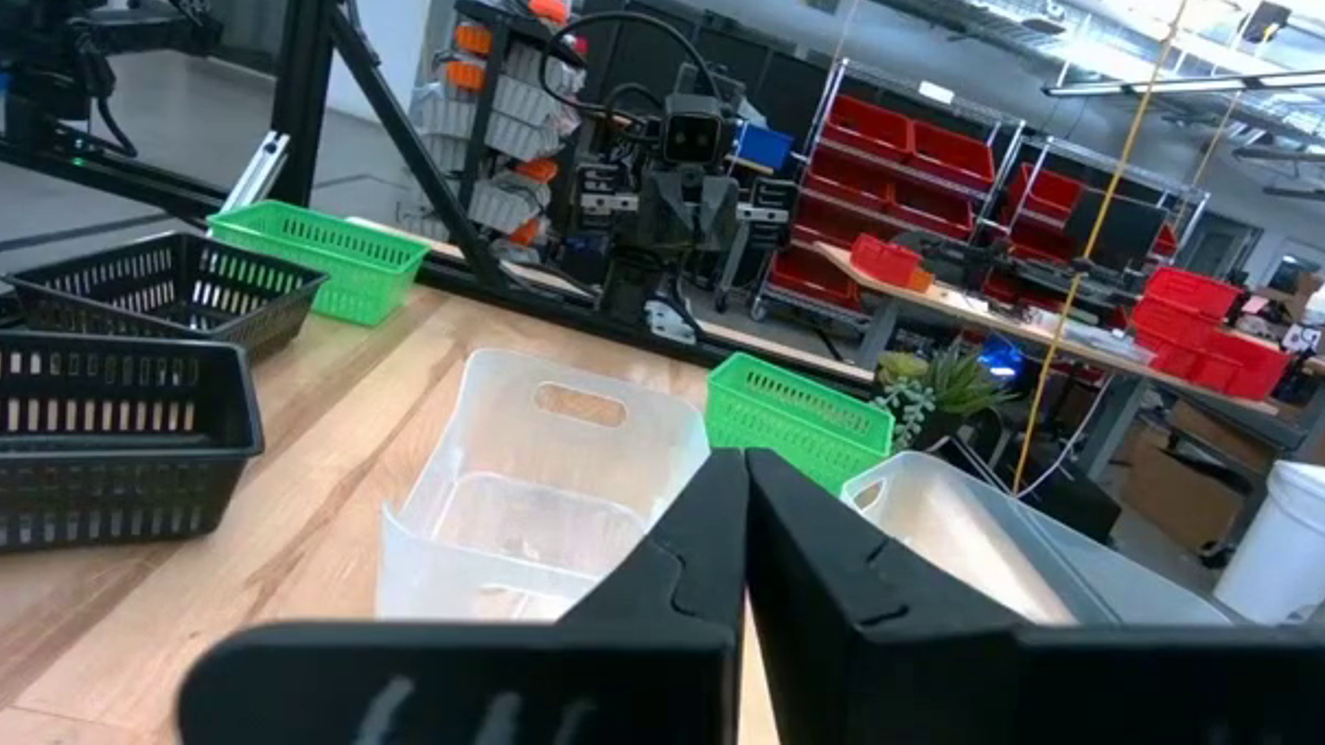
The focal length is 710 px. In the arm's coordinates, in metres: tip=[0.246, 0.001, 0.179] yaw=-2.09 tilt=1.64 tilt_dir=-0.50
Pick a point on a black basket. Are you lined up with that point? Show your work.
Black basket: at (114, 434)
Going straight down, the gripper lands: below the image
Error right in the image: about -0.248 m
Error up in the image: about 0.224 m
Image right, in the arm's axes = (cos(yaw), sin(yaw)) = (cos(-2.09), sin(-2.09)) = (-0.496, -0.868)
Image up, in the arm's axes = (-sin(yaw), cos(yaw)) = (0.868, -0.496)
Move = error right * image right + error up * image up = -0.248 * (-0.496, -0.868) + 0.224 * (0.868, -0.496) = (0.317, 0.104) m
Goal = tip + move = (0.246, 0.001) + (0.317, 0.104) = (0.563, 0.105) m
Length of the move = sqrt(0.317^2 + 0.104^2) = 0.334 m
Lined up (within 0.02 m)? 0.334 >= 0.02, so no
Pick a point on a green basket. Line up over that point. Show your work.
Green basket: at (826, 439)
Going straight down, the gripper lands: below the image
Error right in the image: about 0.149 m
Error up in the image: about 0.388 m
Image right, in the arm's axes = (cos(yaw), sin(yaw)) = (cos(-2.09), sin(-2.09)) = (-0.496, -0.868)
Image up, in the arm's axes = (-sin(yaw), cos(yaw)) = (0.868, -0.496)
Move = error right * image right + error up * image up = 0.149 * (-0.496, -0.868) + 0.388 * (0.868, -0.496) = (0.263, -0.322) m
Goal = tip + move = (0.246, 0.001) + (0.263, -0.322) = (0.509, -0.321) m
Length of the move = sqrt(0.263^2 + (-0.322)^2) = 0.416 m
Already lined up (within 0.02 m)? 0.416 >= 0.02, so no
